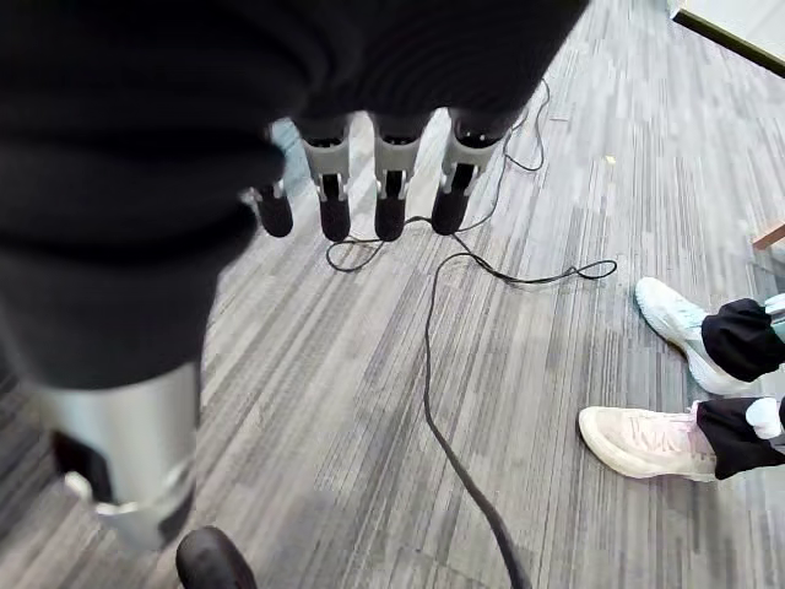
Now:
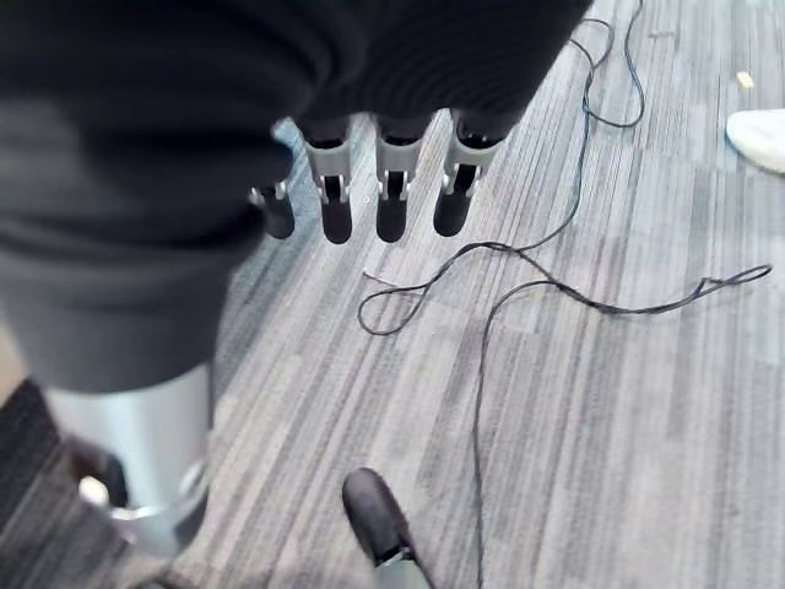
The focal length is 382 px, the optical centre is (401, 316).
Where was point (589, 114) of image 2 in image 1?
on the gripper
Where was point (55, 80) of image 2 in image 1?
[185, 158]
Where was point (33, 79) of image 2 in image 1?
[171, 160]
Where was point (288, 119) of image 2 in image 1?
on the gripper
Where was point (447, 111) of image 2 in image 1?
on the gripper
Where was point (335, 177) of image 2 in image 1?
on the gripper
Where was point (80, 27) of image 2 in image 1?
[198, 123]
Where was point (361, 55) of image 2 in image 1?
on the gripper
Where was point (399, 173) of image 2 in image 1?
on the gripper
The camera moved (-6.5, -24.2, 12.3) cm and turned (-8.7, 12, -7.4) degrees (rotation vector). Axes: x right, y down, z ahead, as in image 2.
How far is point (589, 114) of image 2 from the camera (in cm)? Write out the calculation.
Same point in image 1: it moves with the camera, so can't triangulate
Depth: about 5.8 cm
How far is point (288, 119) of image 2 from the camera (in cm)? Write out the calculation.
Same point in image 1: it moves with the camera, so can't triangulate
Depth: about 9.6 cm
